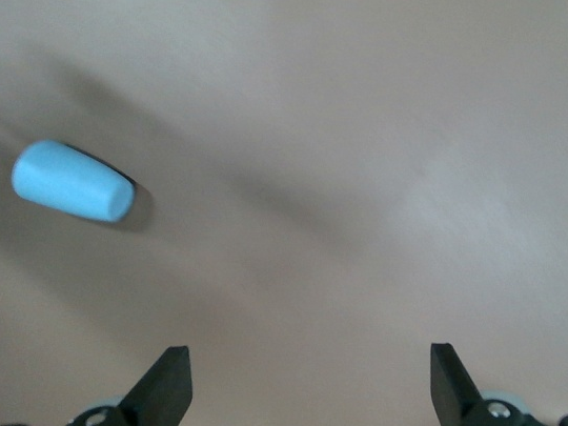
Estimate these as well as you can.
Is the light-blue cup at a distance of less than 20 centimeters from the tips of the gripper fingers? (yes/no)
no
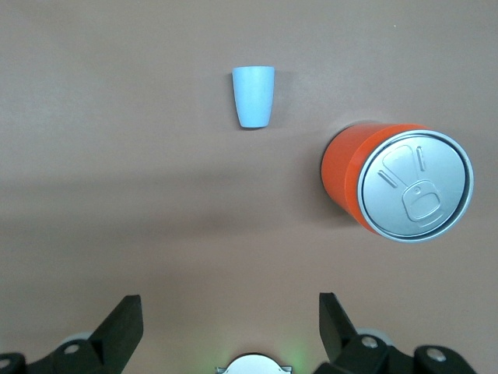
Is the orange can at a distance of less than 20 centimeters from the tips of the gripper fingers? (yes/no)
no
